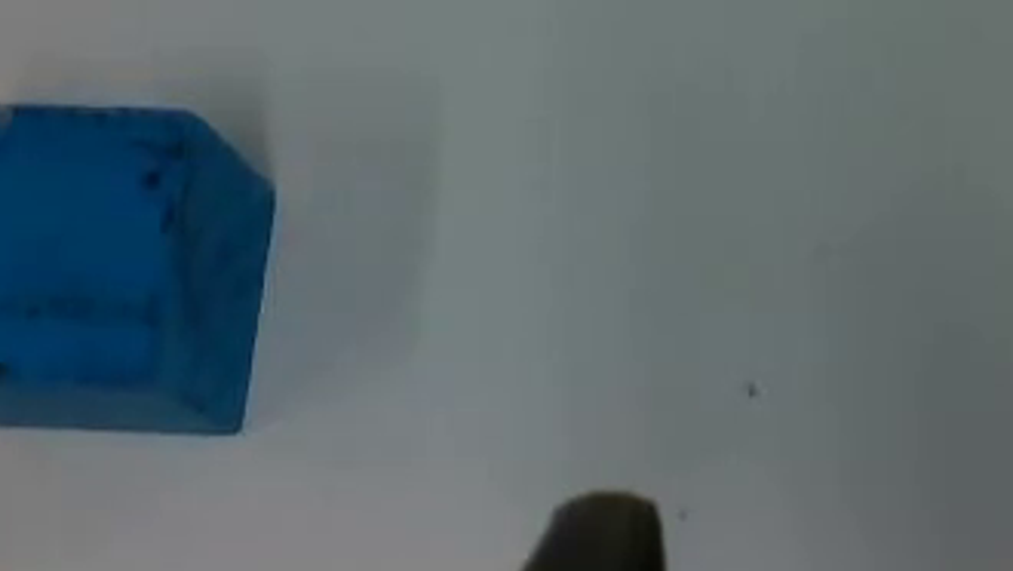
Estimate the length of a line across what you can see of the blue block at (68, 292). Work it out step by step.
True size ≈ 6.0 cm
Edge pixels: (51, 424), (93, 111)
Apparent size = √((93 − 51)² + (424 − 111)²) = 316 px
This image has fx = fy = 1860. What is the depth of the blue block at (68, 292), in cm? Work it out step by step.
Depth = focal length × true size ÷ apparent size = 1860 × 6.0 ÷ 316 = 35.3 cm
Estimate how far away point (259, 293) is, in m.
0.370
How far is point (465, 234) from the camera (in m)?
0.375
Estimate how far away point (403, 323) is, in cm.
36.9
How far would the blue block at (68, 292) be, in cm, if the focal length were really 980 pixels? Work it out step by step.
Depth = focal length × true size ÷ apparent size = 980 × 6.0 ÷ 316 = 18.6 cm
